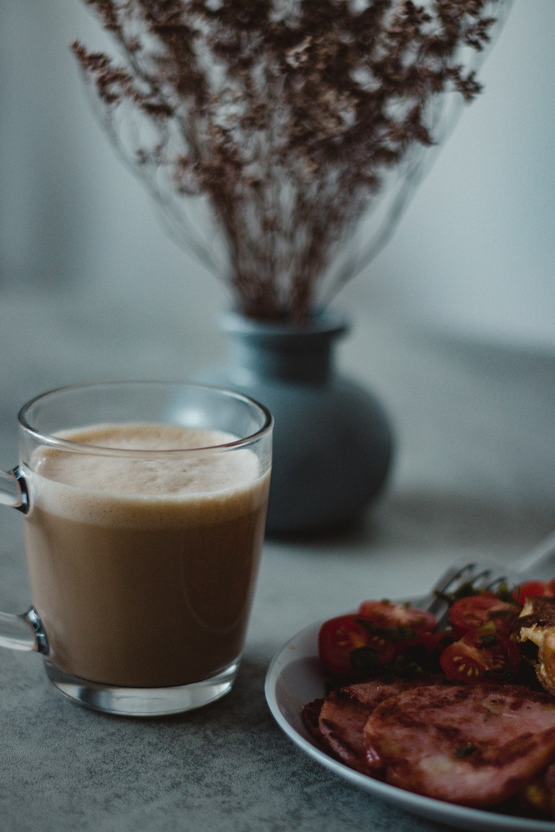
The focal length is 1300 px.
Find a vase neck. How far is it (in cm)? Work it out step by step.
Position in the image: (283, 349)
Endpoints: (231, 345), (333, 352)
Apparent span = sqrt((333 - 231)^2 + (352 - 345)^2) = 102 px
True span: about 4.8 cm
Depth = focal length * true span / apparent span = 1300 * 4.8 / 102 = 61.2 cm
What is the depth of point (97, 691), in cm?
44.8
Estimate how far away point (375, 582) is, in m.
0.59
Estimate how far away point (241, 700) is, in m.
0.47
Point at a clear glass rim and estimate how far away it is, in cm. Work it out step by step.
Position in the image: (142, 451)
Endpoints: (18, 421), (272, 419)
Apparent span = sqrt((272 - 18)^2 + (421 - 419)^2) = 254 px
True span: about 8.5 cm
Depth = focal length * true span / apparent span = 1300 * 8.5 / 254 = 43.5 cm
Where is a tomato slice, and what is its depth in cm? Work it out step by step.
Position in the image: (480, 657)
Endpoints: (439, 661), (519, 654)
Apparent span = sqrt((519 - 439)^2 + (661 - 654)^2) = 80 px
True span: about 2.7 cm
Depth = focal length * true span / apparent span = 1300 * 2.7 / 80 = 43.9 cm
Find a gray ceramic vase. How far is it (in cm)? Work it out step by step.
Position in the image: (310, 421)
Endpoints: (271, 323), (348, 521)
Apparent span = sqrt((348 - 271)^2 + (521 - 323)^2) = 212 px
True span: about 10.0 cm
Depth = focal length * true span / apparent span = 1300 * 10.0 / 212 = 61.3 cm
